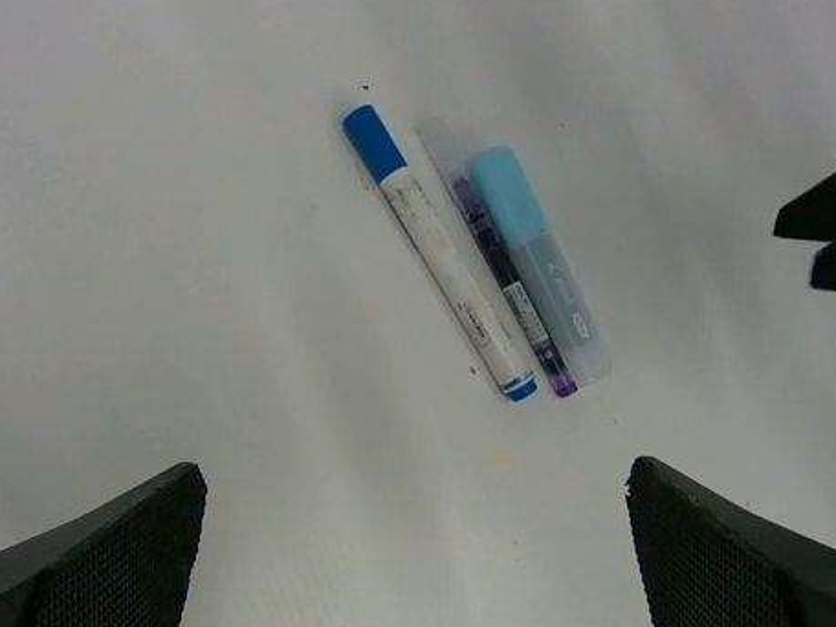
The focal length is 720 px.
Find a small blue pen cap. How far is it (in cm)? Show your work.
Pixel: (365, 131)
Edge pixels: (354, 112), (391, 173)
Apparent span = sqrt((391 - 354)**2 + (173 - 112)**2) = 71 px
Physical span ~ 3.1 cm
Distance from the camera = focal length * physical span / apparent span = 720 * 3.1 / 71 = 31.4 cm
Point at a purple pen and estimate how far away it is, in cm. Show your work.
Pixel: (435, 136)
Edge pixels: (428, 122), (565, 396)
Apparent span = sqrt((565 - 428)**2 + (396 - 122)**2) = 306 px
Physical span ~ 14.4 cm
Distance from the camera = focal length * physical span / apparent span = 720 * 14.4 / 306 = 33.9 cm
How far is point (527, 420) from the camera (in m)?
0.33
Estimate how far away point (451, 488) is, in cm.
30.3
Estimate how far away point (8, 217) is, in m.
0.25
